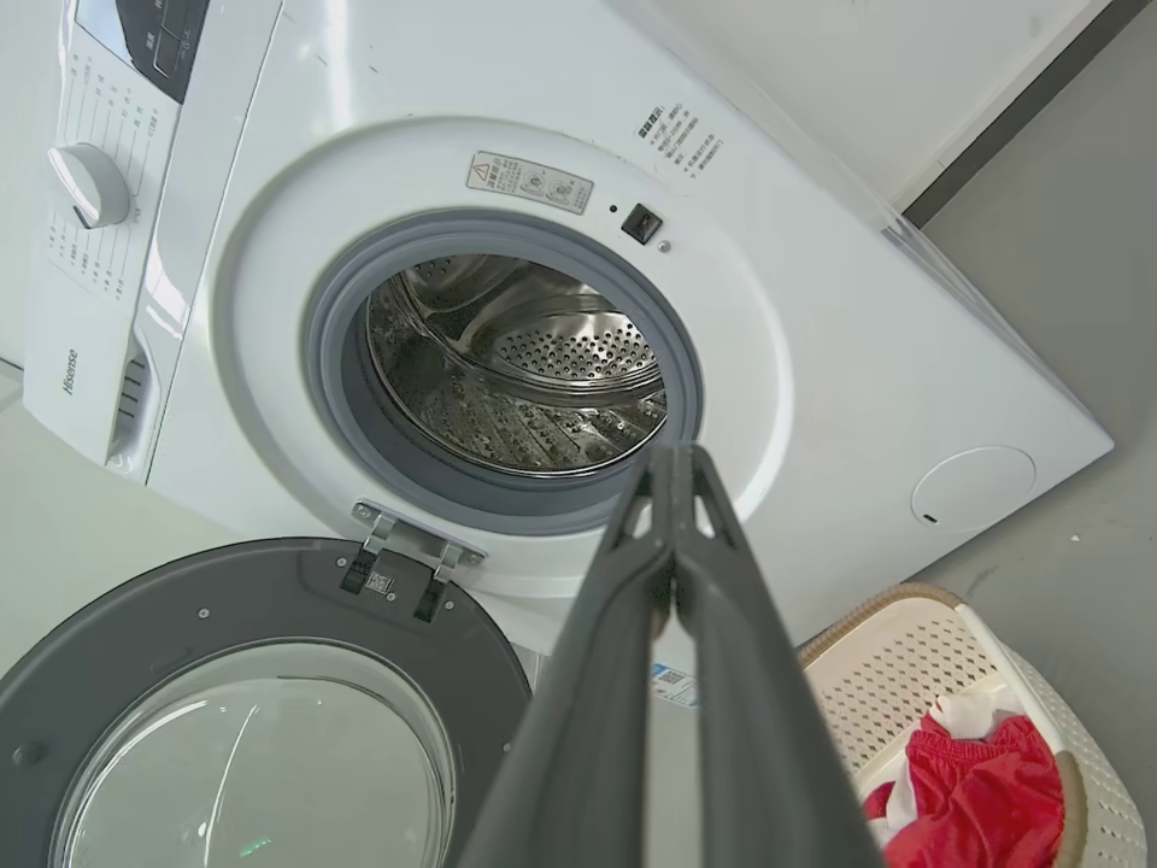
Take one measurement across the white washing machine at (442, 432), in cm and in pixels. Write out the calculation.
True span ≈ 96.0 cm
Edge pixels: (56, 432), (1103, 432)
Span in pixels = 1103 - 56 = 1047 px
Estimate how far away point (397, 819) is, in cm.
53.4
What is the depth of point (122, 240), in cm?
42.2
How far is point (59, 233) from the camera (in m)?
0.425
